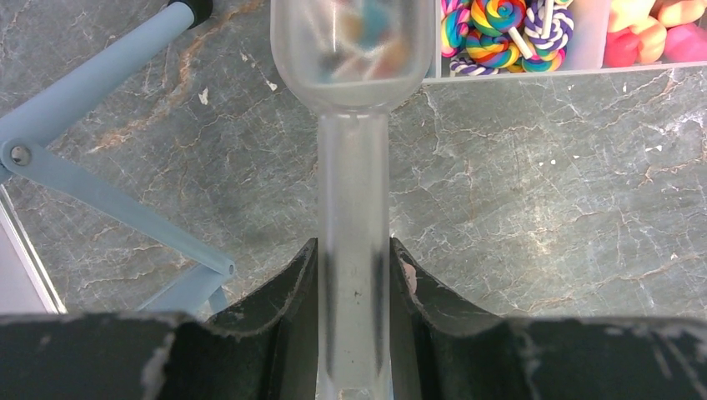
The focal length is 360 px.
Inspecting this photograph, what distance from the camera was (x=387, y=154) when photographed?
0.131 m

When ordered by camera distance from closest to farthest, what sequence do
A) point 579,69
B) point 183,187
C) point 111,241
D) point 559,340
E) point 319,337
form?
1. point 559,340
2. point 319,337
3. point 579,69
4. point 183,187
5. point 111,241

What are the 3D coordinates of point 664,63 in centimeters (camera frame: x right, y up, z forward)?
(16.2, 7.3, 19.0)

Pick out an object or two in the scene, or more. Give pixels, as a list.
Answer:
- clear scoop [353, 209]

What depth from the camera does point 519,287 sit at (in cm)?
25.1

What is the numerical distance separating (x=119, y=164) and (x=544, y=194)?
29.5 centimetres

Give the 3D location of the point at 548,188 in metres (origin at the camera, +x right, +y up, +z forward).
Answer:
(0.121, 0.008, 0.230)

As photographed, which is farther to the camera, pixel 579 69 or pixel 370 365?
pixel 579 69

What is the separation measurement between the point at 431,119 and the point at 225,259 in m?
0.157

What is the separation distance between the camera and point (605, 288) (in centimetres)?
24.4

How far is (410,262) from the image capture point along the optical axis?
4.54 inches

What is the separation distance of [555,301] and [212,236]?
0.251 metres

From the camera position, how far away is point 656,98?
20.8cm

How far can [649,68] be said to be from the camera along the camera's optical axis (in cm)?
19.6

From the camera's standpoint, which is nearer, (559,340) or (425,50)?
(559,340)

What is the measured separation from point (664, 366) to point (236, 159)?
0.811ft

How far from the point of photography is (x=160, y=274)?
0.927 feet

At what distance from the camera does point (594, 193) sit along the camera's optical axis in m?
0.228
